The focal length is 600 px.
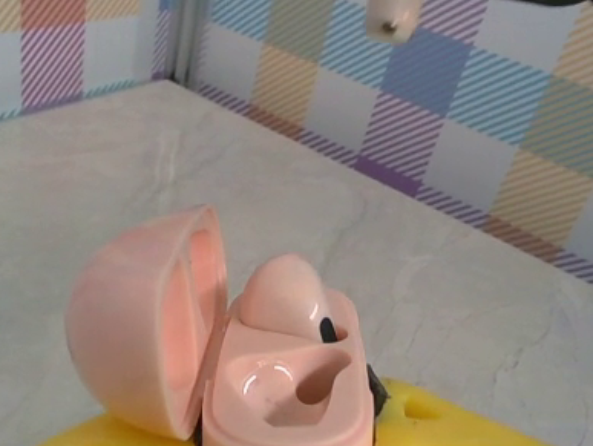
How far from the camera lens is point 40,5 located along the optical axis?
0.63 metres

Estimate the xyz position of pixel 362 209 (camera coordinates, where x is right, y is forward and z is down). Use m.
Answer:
(0.068, 0.628, -0.015)

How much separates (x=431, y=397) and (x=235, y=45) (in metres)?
0.79

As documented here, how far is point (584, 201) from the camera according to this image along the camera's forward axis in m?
0.66

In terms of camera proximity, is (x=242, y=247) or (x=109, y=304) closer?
(x=109, y=304)

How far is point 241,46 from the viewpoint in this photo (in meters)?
0.81

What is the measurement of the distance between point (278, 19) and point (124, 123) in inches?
9.84

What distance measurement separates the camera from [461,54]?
0.67 m

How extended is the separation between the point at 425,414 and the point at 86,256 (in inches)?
16.75

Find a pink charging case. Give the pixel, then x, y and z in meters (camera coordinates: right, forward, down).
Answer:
(285, 434), at (-0.001, 0.065, 0.022)

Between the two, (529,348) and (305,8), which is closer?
(529,348)

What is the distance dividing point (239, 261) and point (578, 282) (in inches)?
13.50

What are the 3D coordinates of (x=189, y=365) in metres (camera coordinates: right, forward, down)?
(-0.013, 0.075, 0.017)

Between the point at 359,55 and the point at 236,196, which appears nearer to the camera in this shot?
the point at 236,196

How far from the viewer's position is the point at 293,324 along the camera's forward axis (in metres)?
0.08

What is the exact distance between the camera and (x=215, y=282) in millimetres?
93

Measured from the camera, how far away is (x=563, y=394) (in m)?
0.46

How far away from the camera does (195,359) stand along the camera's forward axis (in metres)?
0.08
